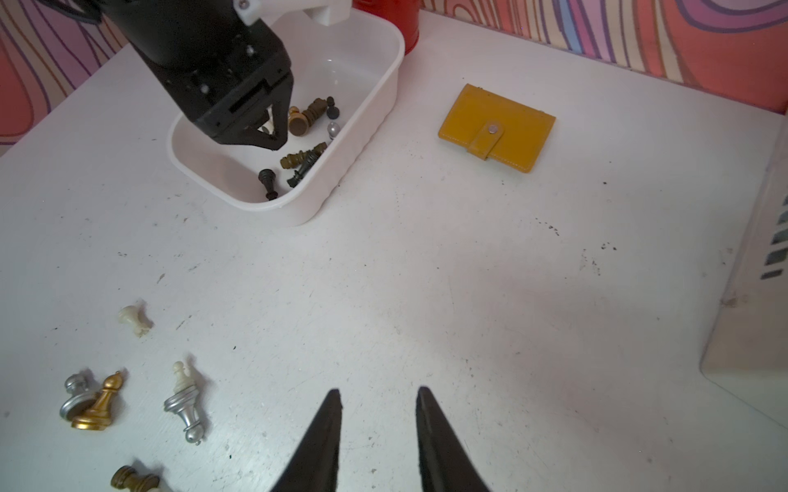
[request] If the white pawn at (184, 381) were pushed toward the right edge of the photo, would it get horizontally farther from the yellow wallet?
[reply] no
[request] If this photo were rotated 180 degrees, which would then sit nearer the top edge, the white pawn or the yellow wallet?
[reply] the white pawn
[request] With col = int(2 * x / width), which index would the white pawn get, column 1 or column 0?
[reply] column 0
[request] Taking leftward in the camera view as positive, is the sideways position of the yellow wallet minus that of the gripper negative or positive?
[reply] negative
